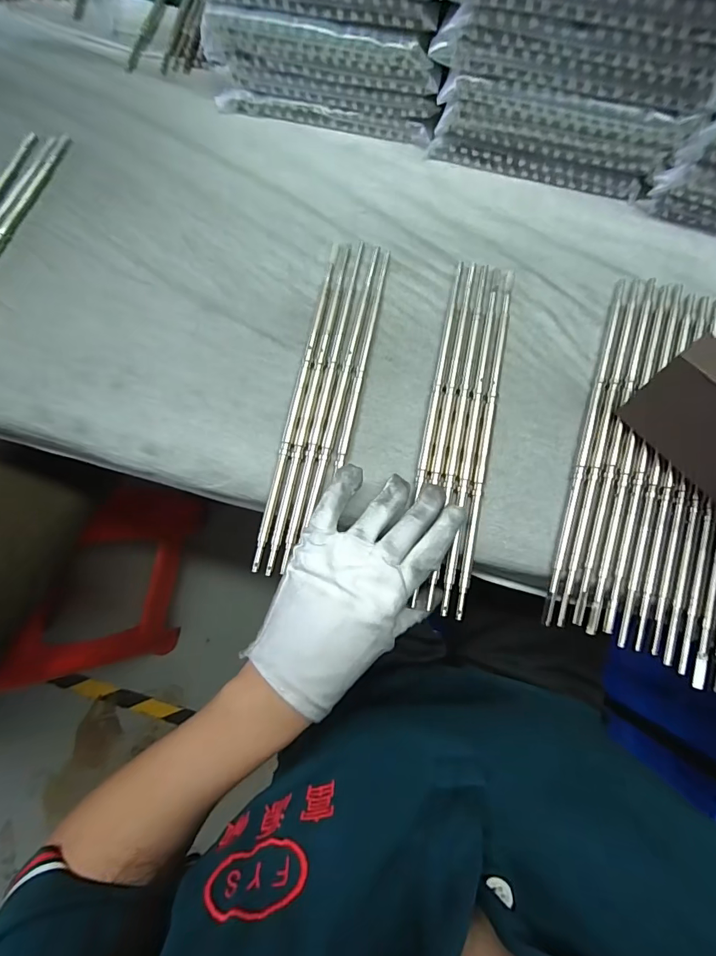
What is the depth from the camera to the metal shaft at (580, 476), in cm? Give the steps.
Edge pixels: (624, 285), (548, 624)
Real size parallel to the image plane ≈ 24.8 cm
Size in the image = sqrt((624 - 548)^2 + (624 - 285)^2) = 347 px
Focal length ≈ 420 px
Depth = focal length * real size / size in the image = 420 * 24.8 / 347 = 30.0 cm
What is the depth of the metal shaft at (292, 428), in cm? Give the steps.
Edge pixels: (341, 244), (258, 572)
Real size parallel to the image plane ≈ 25.3 cm
Size in the image = sqrt((341 - 258)^2 + (572 - 244)^2) = 338 px
Depth = focal length * real size / size in the image = 420 * 25.3 / 338 = 31.4 cm
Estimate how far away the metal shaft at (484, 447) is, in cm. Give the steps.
Edge pixels: (508, 272), (458, 619)
Real size parallel to the image plane ≈ 25.5 cm
Size in the image = sqrt((508 - 458)^2 + (619 - 272)^2) = 351 px
Depth = focal length * real size / size in the image = 420 * 25.5 / 351 = 30.5 cm
